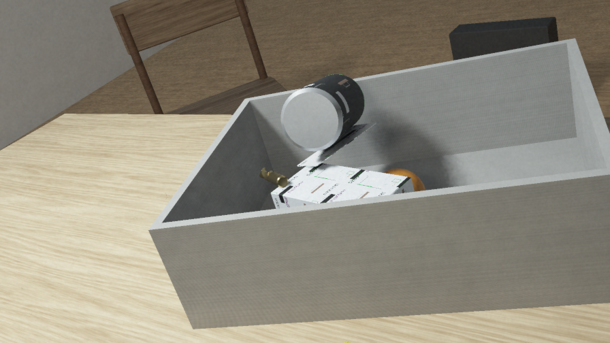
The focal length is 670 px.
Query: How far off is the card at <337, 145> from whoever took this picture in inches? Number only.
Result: 28.6
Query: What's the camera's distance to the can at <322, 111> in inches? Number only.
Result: 26.6
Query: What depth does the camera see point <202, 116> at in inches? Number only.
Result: 48.3
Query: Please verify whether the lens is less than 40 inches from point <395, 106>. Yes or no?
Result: Yes.
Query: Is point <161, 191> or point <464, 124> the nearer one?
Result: point <464, 124>
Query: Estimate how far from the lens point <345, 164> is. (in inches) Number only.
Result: 34.4
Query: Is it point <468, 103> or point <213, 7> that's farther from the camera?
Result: point <213, 7>
